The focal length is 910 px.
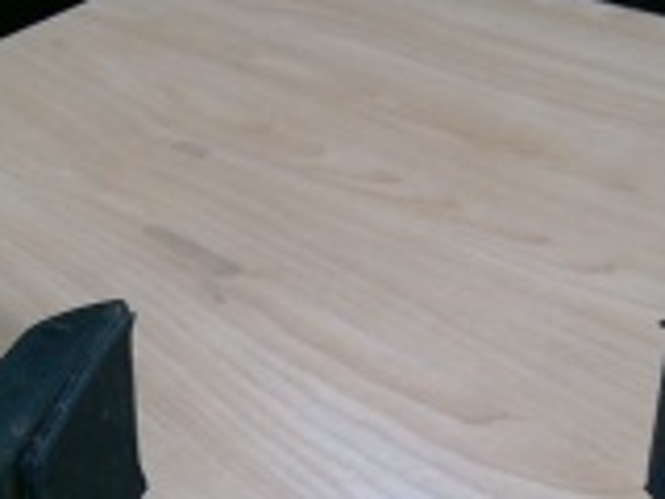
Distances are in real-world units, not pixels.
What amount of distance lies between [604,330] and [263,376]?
13.3cm

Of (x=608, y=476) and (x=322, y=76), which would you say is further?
(x=322, y=76)

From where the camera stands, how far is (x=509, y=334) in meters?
0.354

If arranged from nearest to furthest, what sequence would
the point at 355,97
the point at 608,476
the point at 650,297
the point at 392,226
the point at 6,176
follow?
the point at 608,476, the point at 650,297, the point at 392,226, the point at 6,176, the point at 355,97

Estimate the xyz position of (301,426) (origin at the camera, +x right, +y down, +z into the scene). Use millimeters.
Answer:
(-11, 65, 325)

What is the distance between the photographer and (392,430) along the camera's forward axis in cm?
31.9

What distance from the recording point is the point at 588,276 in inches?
14.87

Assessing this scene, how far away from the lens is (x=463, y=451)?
309 mm

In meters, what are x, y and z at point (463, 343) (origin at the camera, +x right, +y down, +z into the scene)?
(0.051, 0.037, 0.352)

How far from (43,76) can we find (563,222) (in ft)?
1.128

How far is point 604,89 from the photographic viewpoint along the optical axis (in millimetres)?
501

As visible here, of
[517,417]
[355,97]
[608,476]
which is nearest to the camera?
[608,476]

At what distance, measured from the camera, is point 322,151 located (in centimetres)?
47.6

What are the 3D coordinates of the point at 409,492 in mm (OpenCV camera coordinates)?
(26, 81, 296)

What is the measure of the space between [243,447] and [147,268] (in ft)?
0.403

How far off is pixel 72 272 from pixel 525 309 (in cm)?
20.3

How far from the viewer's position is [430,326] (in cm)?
36.1

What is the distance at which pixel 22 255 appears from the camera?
42.8 centimetres

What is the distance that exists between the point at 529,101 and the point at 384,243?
0.144 meters

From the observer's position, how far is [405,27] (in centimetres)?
58.6

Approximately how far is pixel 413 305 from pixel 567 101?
0.183 meters

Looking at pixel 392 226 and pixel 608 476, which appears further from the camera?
pixel 392 226

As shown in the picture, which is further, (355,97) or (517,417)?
(355,97)
